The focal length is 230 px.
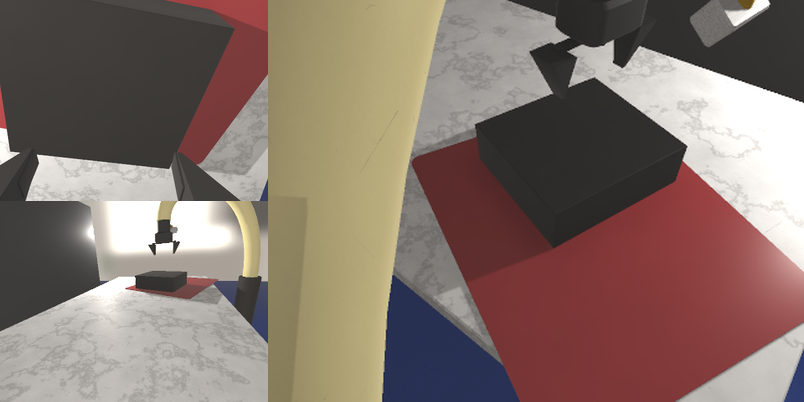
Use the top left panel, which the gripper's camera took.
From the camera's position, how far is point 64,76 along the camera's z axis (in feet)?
0.667

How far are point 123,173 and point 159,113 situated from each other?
0.189 meters

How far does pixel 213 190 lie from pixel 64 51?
14.8 cm

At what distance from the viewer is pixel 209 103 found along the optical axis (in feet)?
0.998

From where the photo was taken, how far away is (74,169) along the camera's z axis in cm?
36.8

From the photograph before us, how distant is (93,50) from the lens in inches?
7.53

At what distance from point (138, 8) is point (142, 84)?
0.211ft

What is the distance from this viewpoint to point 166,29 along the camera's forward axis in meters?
0.185

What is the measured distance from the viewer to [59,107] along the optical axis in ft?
0.725

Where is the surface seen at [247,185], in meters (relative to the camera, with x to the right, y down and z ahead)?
(0.201, 0.150, 0.415)

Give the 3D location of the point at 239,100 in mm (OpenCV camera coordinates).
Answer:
(134, 1, 305)

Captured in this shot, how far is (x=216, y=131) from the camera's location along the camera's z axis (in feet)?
1.093

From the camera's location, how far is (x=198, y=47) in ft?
0.640

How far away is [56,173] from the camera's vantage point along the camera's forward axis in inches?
14.67

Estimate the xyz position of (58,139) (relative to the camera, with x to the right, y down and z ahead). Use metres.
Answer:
(-0.082, 0.041, 0.245)
